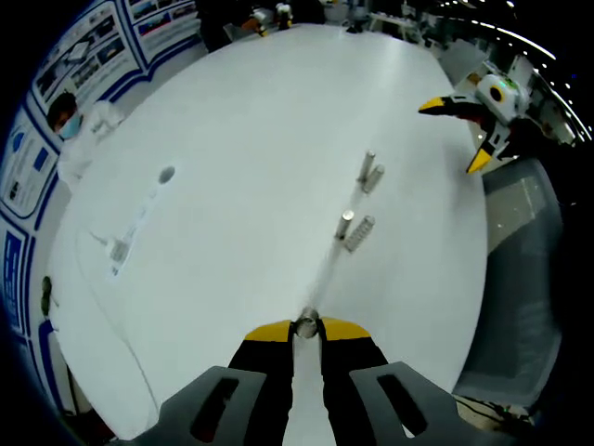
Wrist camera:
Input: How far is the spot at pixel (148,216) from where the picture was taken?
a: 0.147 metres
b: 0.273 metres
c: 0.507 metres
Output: b
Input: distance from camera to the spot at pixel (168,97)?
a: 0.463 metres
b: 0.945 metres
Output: a
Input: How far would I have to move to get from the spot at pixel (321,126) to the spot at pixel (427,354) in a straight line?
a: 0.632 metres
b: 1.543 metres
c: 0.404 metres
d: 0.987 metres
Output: c
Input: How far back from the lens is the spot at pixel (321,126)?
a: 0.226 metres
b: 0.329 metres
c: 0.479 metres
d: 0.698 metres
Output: b
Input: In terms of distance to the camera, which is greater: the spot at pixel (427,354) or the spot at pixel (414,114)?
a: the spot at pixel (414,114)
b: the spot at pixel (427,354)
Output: a
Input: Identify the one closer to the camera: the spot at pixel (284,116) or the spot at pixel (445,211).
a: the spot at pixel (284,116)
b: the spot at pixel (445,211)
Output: b
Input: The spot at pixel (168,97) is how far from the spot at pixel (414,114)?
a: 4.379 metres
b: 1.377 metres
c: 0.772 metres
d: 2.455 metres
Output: c
